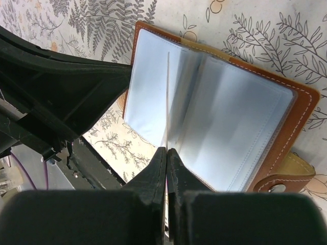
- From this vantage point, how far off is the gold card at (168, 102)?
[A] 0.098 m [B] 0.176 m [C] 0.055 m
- [B] 0.176 m
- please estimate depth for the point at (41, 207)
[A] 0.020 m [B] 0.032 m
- [B] 0.032 m
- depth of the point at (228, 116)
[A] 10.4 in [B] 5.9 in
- [B] 5.9 in
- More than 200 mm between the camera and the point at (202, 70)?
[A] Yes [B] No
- [B] No
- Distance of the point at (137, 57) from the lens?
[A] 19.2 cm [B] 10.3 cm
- [A] 19.2 cm
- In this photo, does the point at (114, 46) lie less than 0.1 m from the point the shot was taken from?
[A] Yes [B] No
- [B] No
